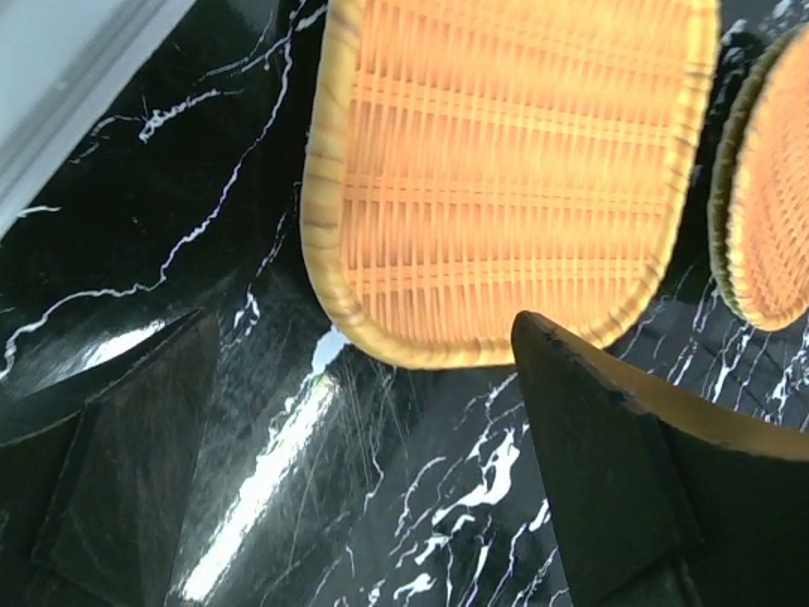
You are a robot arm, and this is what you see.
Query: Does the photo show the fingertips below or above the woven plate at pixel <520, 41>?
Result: below
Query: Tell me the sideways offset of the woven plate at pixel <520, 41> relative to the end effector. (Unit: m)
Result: right: 0.057
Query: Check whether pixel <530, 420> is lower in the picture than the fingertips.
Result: yes
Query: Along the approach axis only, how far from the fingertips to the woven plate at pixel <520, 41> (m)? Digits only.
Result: 0.129
